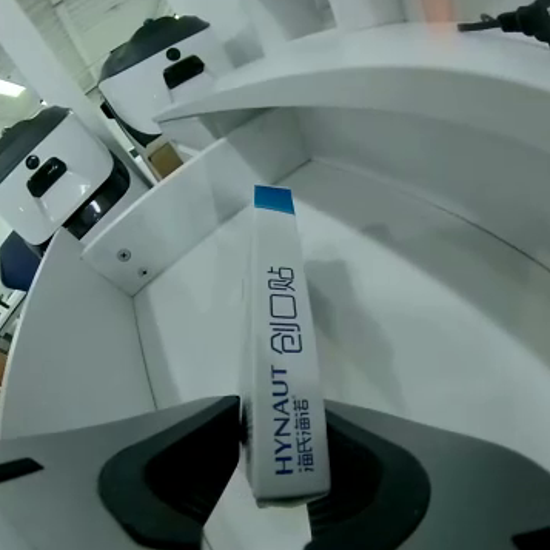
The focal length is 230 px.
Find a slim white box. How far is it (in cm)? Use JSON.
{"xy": [288, 470], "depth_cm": 6.5}
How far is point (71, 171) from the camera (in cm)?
67.9
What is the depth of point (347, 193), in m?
0.220
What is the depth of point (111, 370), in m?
0.153
